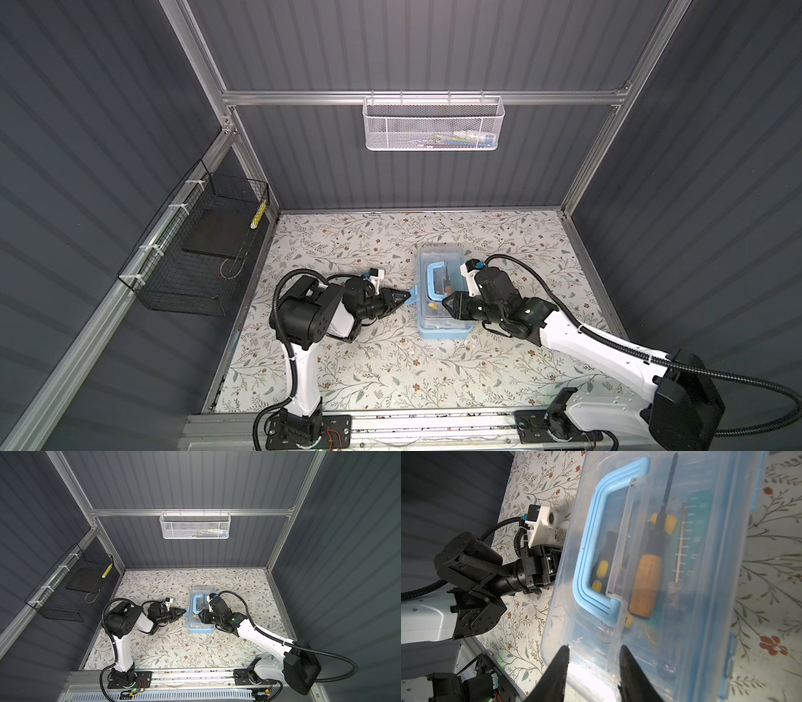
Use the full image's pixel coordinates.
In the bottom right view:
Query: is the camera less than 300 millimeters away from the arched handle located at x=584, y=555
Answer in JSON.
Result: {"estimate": true}
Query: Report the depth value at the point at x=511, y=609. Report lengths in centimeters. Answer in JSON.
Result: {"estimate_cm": 41}
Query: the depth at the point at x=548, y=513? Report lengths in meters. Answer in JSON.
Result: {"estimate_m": 0.26}
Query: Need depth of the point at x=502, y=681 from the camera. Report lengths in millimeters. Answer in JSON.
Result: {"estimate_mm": 359}
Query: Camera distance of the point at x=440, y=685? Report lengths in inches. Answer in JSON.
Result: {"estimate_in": 11}
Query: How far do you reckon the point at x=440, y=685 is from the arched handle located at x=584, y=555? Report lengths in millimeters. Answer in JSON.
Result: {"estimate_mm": 417}
